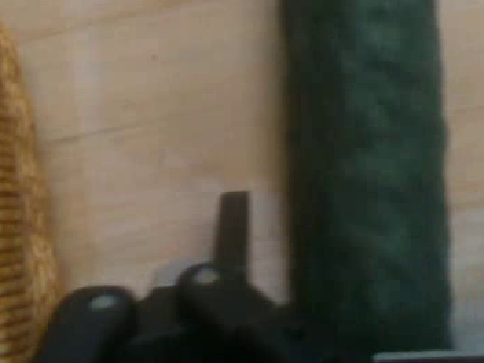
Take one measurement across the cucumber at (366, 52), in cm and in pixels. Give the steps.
True span ≈ 3.7 cm
Endpoints: (285, 56), (439, 50)
Apparent span = √((439 - 285)² + (56 - 50)²) = 154 px
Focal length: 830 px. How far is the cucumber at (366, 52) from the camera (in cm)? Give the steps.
Depth = focal length × true span / apparent span = 830 × 3.7 / 154 = 19.9 cm
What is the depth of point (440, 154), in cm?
19.1
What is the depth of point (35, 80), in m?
0.248
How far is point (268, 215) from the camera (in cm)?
22.4
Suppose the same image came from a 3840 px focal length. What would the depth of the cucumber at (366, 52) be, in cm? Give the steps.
Depth = focal length × true span / apparent span = 3840 × 3.7 / 154 = 92.3 cm
